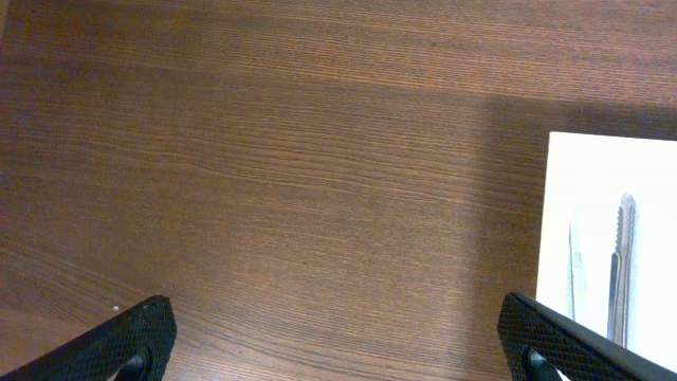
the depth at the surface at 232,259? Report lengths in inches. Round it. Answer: 13 inches
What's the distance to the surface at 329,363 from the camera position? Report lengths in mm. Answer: 312 millimeters
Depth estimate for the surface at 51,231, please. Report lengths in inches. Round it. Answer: 14 inches
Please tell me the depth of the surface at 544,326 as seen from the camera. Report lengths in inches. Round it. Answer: 3 inches
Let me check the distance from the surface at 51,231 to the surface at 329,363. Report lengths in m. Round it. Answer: 0.33 meters
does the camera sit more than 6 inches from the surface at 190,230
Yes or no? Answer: yes
